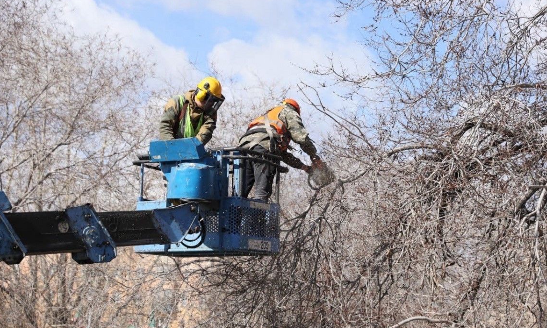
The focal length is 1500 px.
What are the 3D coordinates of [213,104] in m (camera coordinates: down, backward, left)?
(-0.62, -15.59, 0.63)

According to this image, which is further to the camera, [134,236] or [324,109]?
[324,109]

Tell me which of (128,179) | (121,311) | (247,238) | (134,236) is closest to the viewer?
(134,236)

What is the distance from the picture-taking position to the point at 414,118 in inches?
605

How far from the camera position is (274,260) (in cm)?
1772

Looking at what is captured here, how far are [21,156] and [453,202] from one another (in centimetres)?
2100

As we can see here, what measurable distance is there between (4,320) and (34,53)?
238 inches

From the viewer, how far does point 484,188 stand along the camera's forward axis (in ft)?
44.5

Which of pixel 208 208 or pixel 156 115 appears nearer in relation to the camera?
pixel 208 208

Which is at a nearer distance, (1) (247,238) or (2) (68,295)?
(1) (247,238)

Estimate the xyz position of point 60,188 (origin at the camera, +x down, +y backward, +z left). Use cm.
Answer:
(55, -3410, 485)

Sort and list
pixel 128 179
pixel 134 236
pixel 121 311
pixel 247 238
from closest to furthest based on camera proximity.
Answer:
pixel 134 236 → pixel 247 238 → pixel 121 311 → pixel 128 179

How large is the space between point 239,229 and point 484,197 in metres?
2.43

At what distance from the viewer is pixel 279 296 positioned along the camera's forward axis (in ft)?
58.0

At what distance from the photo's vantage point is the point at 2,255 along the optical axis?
9729mm

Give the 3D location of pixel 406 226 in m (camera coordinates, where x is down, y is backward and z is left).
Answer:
(0.67, -16.17, -1.43)

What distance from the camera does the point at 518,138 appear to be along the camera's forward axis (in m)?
13.8

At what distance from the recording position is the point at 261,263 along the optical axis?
18.4 m

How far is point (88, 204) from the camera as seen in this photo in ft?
35.4

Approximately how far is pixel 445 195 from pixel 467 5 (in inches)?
78.4

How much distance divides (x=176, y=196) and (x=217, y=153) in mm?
1132

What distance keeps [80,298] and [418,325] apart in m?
18.2

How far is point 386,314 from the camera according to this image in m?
15.5
